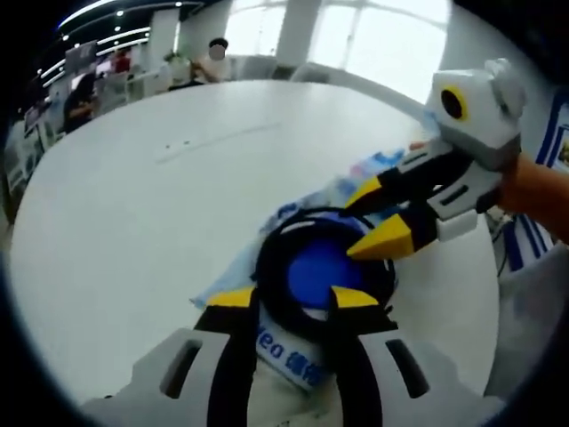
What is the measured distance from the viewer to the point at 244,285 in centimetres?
12.7

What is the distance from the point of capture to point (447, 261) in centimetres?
18.6

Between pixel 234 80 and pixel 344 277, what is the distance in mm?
2449

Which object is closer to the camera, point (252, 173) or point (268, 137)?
point (252, 173)

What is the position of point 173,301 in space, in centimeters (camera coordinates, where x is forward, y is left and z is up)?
(10.9, 8.9, -6.9)

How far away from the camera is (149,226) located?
14.8cm

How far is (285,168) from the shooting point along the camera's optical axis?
256 millimetres

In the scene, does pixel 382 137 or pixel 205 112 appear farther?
pixel 382 137

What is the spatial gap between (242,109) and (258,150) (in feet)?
0.76

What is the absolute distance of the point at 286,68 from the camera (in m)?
1.89

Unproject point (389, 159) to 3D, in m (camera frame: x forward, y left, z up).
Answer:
(0.319, -0.187, 0.094)

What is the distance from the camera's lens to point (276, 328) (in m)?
0.11

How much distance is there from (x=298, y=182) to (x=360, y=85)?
2.38 m

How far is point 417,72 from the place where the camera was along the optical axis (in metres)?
1.35

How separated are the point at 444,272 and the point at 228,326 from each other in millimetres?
248

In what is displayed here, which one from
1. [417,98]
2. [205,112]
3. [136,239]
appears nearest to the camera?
[136,239]

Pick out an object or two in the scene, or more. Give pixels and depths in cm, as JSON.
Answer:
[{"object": "blue disc", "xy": [316, 267], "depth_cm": 14.7}, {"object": "printed plastic packet", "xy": [284, 351], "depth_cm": 9.6}]

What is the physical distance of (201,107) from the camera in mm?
413
